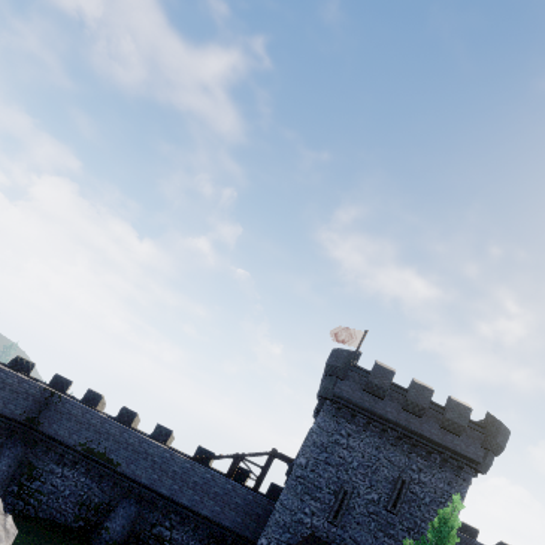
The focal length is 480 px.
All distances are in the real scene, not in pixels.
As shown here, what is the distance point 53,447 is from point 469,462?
86.9ft

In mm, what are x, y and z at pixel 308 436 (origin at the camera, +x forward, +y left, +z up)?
(30412, -2476, -11148)

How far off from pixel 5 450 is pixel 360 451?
22319mm

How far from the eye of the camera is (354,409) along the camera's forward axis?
2760cm

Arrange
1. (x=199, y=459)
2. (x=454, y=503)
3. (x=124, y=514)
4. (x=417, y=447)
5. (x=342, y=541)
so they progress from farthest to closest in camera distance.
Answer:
(x=199, y=459) > (x=124, y=514) > (x=417, y=447) > (x=342, y=541) > (x=454, y=503)

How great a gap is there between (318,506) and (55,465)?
17.4 meters

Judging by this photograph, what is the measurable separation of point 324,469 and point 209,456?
27.9ft

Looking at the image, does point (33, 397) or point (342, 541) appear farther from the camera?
point (33, 397)

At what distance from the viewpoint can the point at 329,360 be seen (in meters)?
29.1

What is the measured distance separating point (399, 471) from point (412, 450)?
58.3 inches

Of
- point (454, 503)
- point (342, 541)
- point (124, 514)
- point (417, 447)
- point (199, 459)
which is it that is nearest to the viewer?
point (454, 503)

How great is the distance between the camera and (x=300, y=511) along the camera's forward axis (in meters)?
25.7

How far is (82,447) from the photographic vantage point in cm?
3079

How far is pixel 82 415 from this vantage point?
3165 centimetres

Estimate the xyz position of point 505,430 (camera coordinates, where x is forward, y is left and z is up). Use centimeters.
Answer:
(2636, -1404, -962)

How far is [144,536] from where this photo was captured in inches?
1130

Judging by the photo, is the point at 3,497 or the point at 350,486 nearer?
the point at 350,486

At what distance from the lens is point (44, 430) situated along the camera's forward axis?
31365 millimetres

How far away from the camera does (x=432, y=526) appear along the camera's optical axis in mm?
18269

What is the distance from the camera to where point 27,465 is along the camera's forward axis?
30937mm

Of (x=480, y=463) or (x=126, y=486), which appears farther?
(x=126, y=486)

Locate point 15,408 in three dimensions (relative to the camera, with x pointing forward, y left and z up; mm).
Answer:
(31128, 16177, -9004)

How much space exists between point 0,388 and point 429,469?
26.9 metres
